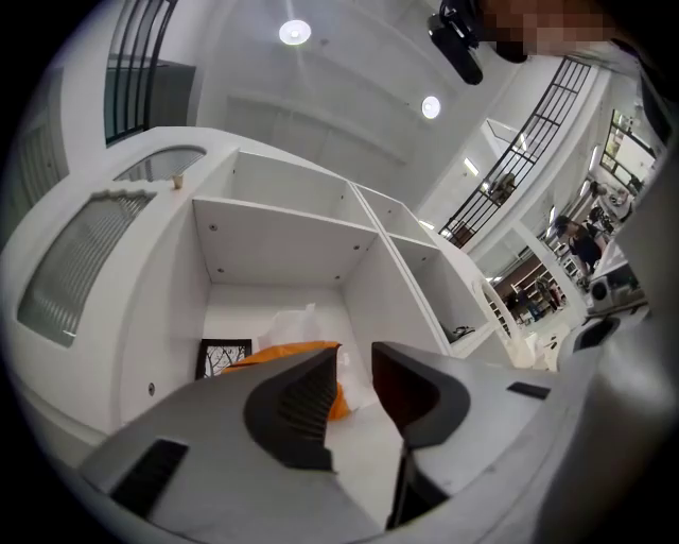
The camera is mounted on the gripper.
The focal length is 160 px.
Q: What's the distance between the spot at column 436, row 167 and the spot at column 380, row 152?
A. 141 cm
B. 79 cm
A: A
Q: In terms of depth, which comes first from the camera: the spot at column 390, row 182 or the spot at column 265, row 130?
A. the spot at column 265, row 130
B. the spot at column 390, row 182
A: A
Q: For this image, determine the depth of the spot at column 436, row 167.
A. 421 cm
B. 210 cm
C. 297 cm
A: C
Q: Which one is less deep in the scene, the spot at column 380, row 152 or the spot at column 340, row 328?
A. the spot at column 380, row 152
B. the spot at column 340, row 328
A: B
